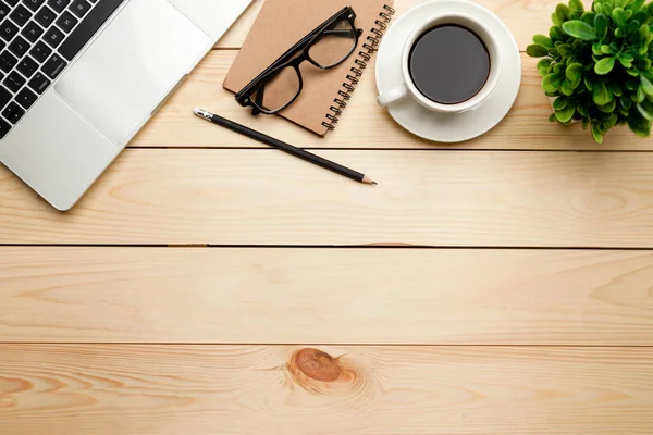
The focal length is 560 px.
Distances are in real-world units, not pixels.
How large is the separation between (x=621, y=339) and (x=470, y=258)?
0.23 meters

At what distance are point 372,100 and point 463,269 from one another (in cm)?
25

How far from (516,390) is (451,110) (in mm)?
377

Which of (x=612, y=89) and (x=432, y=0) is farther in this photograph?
(x=432, y=0)

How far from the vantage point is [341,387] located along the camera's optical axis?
0.73m

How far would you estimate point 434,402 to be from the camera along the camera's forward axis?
731mm

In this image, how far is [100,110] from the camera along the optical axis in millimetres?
705

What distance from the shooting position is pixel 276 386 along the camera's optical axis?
735mm

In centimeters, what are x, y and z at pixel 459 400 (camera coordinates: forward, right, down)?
(73, 18, 24)

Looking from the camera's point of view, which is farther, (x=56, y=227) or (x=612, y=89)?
(x=56, y=227)

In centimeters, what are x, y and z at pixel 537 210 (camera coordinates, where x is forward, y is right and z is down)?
(73, 28, -1)

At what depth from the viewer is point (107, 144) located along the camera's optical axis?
71 centimetres

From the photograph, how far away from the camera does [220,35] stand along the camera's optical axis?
2.38ft

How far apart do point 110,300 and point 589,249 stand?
2.09ft

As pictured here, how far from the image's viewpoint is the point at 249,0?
0.72 metres

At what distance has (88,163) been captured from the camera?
0.71m

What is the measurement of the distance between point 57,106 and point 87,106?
1.4 inches

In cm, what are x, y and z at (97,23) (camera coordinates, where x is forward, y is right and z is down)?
(69, -28, -24)

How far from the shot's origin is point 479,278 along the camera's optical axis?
73 cm

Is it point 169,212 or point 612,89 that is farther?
point 169,212

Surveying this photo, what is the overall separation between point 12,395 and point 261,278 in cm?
37
